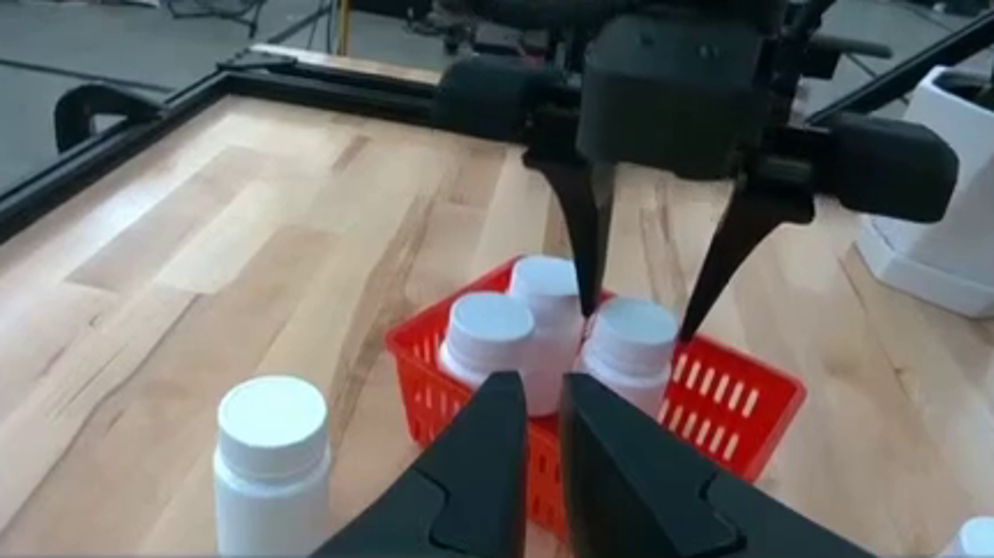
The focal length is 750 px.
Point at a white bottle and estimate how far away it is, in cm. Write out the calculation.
Pixel: (273, 455)
Edges: (215, 466), (328, 466)
Span in pixels = 328 − 215 = 113 px
True span ≈ 3.7 cm
Distance from the camera = focal length × true span / span in pixels = 750 × 3.7 / 113 = 24.6 cm
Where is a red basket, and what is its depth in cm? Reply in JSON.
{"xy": [734, 397], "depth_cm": 34.1}
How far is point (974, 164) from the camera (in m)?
0.472
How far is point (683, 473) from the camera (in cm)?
7.3
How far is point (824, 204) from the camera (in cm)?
66.2
